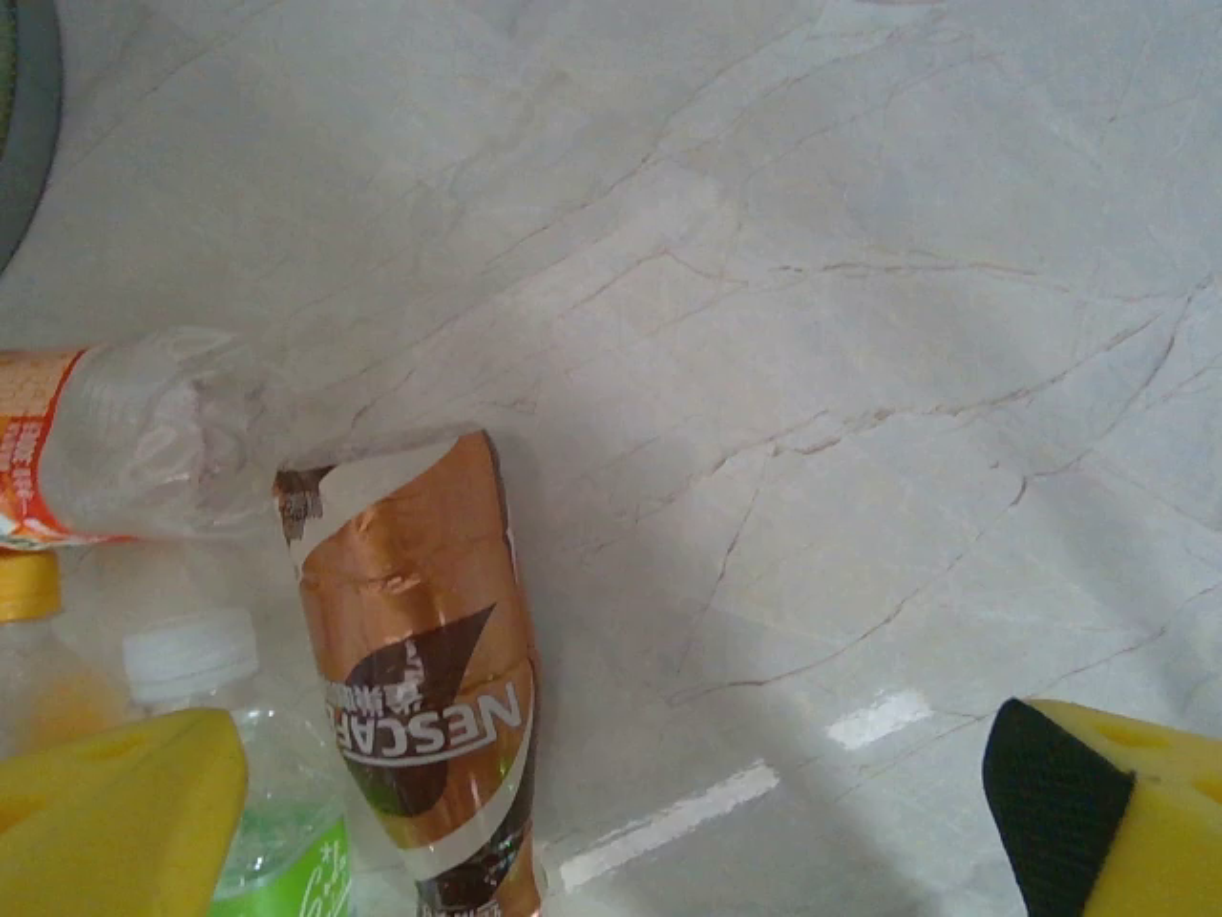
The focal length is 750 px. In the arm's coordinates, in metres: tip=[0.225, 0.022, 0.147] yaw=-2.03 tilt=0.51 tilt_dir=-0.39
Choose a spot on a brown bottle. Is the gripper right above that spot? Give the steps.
Brown bottle: pixel (421, 650)
Where the gripper would land: (628, 598)
Error right in the image ~ -0.048 m
Error up in the image ~ -0.005 m
Image right, in the arm's axes = (cos(yaw), sin(yaw)) = (cos(-2.03), sin(-2.03)) = (-0.443, -0.896)
Image up, in the arm's axes = (-sin(yaw), cos(yaw)) = (0.896, -0.443)
Move = error right * image right + error up * image up = -0.048 * (-0.443, -0.896) + (-0.005) * (0.896, -0.443) = (0.017, 0.045) m
Goal = tip + move = (0.225, 0.022) + (0.017, 0.045) = (0.242, 0.067) m
Distance to move = sqrt(0.017**2 + 0.045**2) = 0.048 m
Lined up (within 0.02 m)? 0.048 >= 0.02, so no
